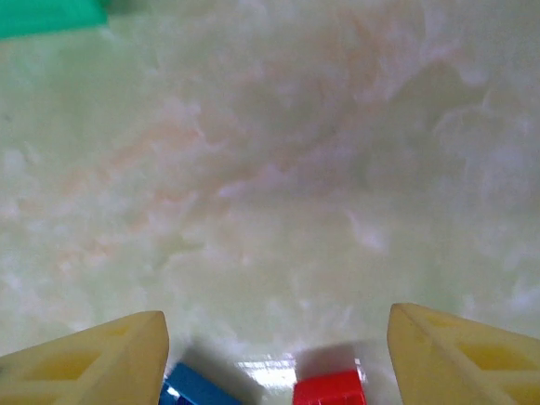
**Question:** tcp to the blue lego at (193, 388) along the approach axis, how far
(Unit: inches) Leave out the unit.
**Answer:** 1.8

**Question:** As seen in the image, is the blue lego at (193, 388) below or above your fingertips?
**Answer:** below

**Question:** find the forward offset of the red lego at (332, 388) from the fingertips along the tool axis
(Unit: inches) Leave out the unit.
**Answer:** 1.7

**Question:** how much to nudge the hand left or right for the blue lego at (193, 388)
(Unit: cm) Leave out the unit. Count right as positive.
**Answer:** -3.8

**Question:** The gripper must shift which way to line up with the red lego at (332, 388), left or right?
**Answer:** right

